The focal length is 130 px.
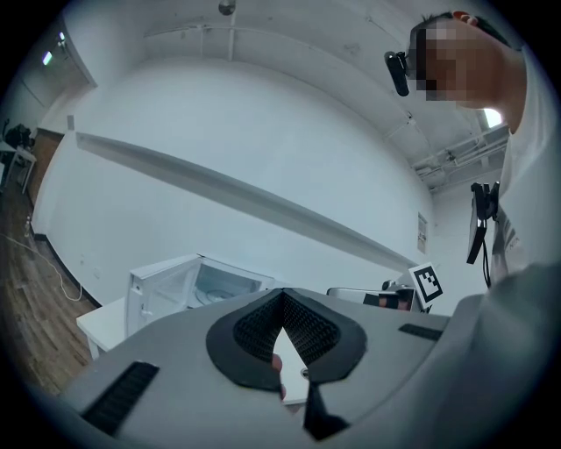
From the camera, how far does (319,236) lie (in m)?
1.079

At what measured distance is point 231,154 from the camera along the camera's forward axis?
815 millimetres

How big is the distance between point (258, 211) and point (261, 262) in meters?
0.375

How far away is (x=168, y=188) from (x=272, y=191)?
801 millimetres

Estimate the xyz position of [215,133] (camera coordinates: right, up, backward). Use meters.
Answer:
(-0.483, 0.657, -0.806)

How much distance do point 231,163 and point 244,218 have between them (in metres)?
0.392

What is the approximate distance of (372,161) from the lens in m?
1.221

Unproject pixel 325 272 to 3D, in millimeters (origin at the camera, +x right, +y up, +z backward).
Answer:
(381, -421, -1057)

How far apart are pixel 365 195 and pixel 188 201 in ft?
4.943

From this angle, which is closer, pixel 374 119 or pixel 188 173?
pixel 188 173

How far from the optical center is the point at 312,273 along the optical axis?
102.4cm

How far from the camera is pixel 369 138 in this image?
1288 mm

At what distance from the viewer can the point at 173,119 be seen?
2.398 feet

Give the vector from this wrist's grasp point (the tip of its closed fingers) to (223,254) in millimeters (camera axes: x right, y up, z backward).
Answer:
(-412, -169, -759)

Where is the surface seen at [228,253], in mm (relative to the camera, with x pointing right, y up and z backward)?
(-369, -211, -880)

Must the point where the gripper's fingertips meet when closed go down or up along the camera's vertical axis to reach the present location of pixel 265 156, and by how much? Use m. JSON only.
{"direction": "up", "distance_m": 0.526}

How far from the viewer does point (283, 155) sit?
36.06 inches

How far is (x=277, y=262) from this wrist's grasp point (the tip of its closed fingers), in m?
0.885

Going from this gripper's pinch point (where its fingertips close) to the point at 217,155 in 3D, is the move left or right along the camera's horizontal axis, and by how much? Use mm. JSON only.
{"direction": "left", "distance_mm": 434}

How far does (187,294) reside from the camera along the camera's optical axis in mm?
421

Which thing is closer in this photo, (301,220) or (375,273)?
(301,220)

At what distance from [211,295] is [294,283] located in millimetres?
609

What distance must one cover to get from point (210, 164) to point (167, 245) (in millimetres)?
651

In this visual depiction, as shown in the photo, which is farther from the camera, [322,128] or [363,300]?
[322,128]

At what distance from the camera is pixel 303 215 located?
1.038m

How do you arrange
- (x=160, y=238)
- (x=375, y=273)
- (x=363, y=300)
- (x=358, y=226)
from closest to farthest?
(x=363, y=300) < (x=160, y=238) < (x=358, y=226) < (x=375, y=273)

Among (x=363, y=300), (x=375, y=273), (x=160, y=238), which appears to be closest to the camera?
(x=363, y=300)
